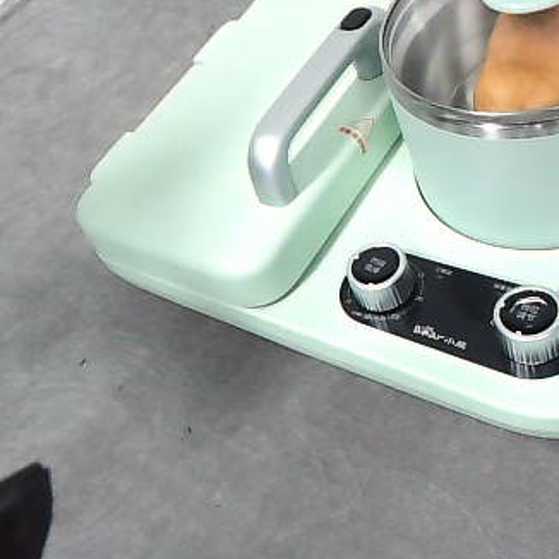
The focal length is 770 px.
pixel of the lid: (547,12)
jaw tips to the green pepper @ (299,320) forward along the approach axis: No green pepper visible
